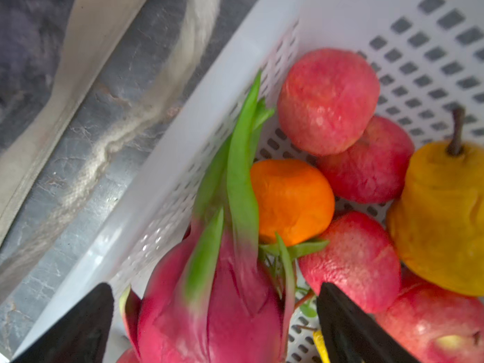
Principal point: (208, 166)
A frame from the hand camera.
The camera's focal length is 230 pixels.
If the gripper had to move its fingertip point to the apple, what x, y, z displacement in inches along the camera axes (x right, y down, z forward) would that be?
3.2, 0.2, 1.8
